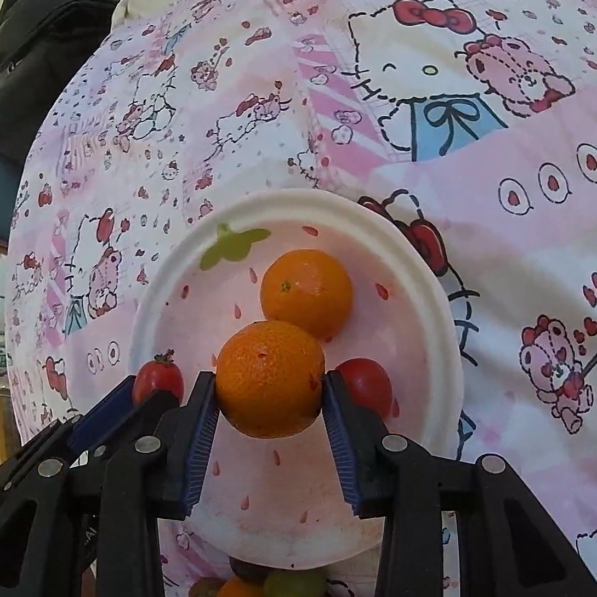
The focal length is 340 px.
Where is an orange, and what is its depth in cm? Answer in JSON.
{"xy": [271, 364], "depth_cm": 11.1}
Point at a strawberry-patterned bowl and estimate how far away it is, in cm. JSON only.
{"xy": [271, 505], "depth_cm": 16.1}
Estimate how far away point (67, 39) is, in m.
0.614
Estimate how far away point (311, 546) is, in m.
0.127
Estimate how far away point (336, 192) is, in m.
0.155
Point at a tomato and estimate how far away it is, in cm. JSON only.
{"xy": [365, 379], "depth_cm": 13.3}
